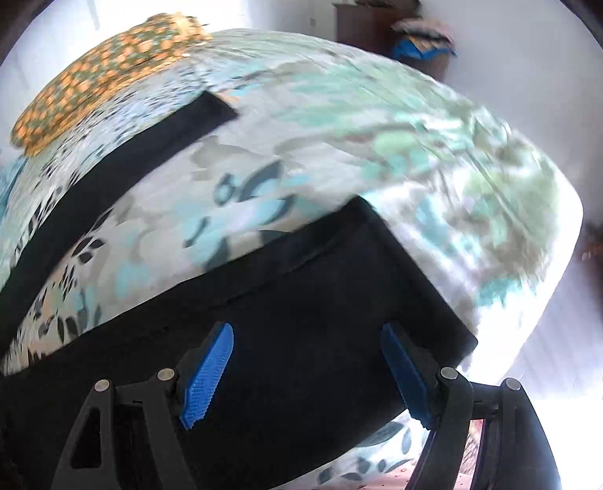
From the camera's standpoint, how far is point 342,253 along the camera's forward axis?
14.8cm

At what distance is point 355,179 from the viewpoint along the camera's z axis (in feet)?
0.65

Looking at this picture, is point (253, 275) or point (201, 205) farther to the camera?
point (201, 205)

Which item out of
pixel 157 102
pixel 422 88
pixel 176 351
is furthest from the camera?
pixel 157 102

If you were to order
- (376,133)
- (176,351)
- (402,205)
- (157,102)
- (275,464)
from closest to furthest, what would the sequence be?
(275,464) → (176,351) → (402,205) → (376,133) → (157,102)

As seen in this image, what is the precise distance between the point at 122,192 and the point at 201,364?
0.27 m

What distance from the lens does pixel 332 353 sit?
0.395 feet

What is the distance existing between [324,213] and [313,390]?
0.12 meters

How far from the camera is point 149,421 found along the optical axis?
0.144 ft

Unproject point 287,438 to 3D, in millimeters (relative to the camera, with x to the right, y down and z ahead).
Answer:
(-8, 102, 98)

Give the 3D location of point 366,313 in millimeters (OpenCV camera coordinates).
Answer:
(36, 38, 128)

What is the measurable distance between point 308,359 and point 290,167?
16.3 cm

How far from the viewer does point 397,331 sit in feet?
0.31

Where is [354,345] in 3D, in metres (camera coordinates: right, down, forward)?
(0.029, 0.053, 0.121)

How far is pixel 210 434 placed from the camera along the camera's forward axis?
101 millimetres

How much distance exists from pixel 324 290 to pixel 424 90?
14.30 inches

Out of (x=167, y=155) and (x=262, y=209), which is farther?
(x=167, y=155)

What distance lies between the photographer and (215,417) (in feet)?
0.35

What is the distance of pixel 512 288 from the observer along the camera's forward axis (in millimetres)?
127

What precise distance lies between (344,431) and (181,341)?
11.1 cm

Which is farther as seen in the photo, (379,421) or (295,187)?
(295,187)

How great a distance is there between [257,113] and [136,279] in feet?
0.80

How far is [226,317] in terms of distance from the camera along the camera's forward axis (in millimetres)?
138
